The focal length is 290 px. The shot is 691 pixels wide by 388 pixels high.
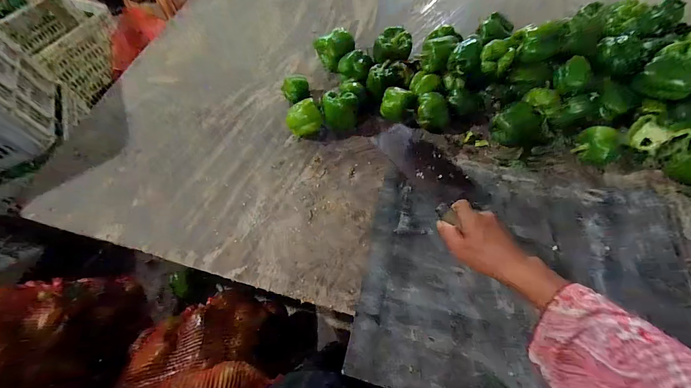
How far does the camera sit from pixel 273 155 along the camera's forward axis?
58.7cm

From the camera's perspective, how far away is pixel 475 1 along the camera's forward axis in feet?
2.622

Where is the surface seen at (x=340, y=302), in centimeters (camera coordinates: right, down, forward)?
(-0.8, 16.5, 44.6)

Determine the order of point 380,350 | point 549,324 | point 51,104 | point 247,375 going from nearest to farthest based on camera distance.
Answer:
1. point 549,324
2. point 380,350
3. point 247,375
4. point 51,104

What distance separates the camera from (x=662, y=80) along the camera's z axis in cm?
51.6

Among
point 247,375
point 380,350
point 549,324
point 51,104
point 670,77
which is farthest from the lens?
point 51,104

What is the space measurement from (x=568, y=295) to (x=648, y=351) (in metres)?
0.066

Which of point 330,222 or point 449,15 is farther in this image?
point 449,15

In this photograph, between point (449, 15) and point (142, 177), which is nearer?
point (142, 177)

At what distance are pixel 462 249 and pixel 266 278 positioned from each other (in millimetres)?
299

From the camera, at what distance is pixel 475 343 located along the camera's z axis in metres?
0.387

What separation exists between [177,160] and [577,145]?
774mm

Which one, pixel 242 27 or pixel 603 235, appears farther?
pixel 242 27

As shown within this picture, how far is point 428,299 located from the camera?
41.7cm

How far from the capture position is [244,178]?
1.867 ft

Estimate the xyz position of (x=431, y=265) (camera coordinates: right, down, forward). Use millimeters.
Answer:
(129, 108, 440)

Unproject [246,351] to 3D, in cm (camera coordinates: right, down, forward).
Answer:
(-18.5, 29.3, 54.7)

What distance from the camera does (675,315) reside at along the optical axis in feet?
1.275

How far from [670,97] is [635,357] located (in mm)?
516

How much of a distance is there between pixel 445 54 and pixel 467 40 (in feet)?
0.150

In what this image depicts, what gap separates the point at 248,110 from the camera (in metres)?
0.659

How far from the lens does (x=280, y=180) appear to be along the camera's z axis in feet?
1.840

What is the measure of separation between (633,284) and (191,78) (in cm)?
95.7
